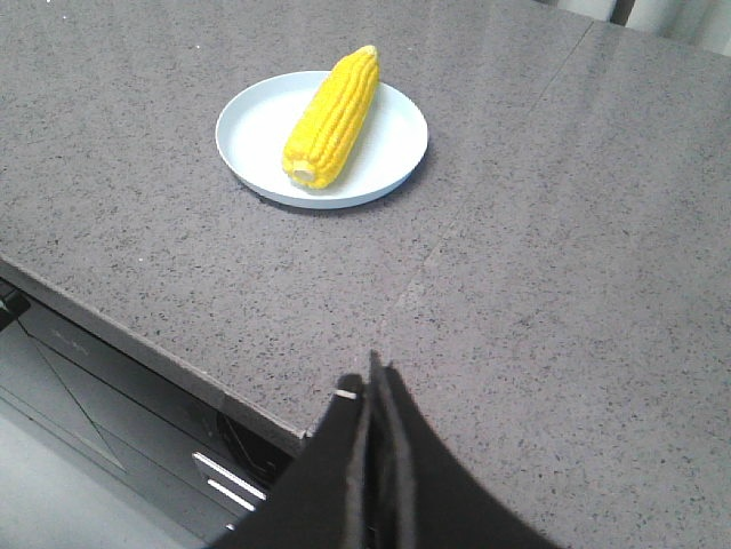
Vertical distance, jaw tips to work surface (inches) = 8.2
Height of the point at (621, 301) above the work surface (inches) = 0.0
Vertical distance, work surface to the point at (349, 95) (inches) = 1.9
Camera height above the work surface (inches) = 12.5
